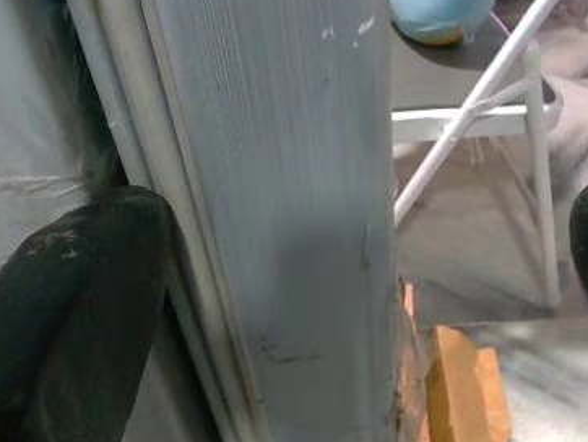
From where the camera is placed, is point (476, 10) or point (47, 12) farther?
point (476, 10)

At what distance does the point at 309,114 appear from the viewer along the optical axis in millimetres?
105

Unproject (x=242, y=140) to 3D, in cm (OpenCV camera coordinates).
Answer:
(-0.8, -1.3, 10.7)

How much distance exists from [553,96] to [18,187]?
2.875 feet

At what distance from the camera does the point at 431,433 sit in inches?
35.12

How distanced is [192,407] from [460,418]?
0.818m

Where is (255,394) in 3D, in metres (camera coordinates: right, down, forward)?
(-0.007, 0.034, 0.131)

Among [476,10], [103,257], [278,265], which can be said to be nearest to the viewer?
[103,257]

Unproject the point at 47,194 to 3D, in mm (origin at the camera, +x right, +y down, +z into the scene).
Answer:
(-37, -4, 101)

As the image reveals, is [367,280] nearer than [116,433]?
No

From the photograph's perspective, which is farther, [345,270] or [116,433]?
[345,270]

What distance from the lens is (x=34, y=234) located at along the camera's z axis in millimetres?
81

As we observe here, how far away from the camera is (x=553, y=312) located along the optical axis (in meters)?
1.026

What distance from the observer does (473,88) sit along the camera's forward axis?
33.73 inches

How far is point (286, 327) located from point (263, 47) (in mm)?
50

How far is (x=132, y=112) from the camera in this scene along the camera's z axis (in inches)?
4.02

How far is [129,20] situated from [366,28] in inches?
1.27

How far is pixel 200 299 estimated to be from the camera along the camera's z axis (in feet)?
0.369

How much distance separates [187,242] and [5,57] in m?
0.036

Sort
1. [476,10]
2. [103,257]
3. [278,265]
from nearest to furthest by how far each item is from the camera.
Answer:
[103,257] < [278,265] < [476,10]

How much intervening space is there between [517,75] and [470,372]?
1.378ft

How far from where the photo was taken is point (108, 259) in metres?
0.080

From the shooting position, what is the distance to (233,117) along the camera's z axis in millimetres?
103
